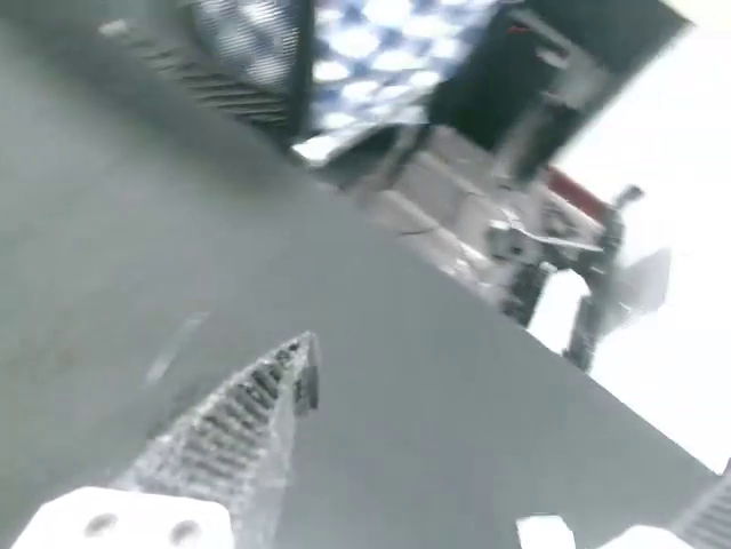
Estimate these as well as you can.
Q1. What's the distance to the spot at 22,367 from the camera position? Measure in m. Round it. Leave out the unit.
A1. 0.33

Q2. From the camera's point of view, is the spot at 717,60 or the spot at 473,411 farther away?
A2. spot at 717,60

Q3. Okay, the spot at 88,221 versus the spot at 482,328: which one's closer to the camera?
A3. spot at 88,221

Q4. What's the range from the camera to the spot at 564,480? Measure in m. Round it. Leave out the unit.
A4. 0.41

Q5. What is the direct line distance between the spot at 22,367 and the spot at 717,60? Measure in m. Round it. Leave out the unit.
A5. 1.32

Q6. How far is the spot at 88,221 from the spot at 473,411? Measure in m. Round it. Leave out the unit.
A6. 0.33

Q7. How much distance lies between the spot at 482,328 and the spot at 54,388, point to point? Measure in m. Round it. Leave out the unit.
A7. 0.33

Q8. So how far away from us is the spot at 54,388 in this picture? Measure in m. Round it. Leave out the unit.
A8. 0.33

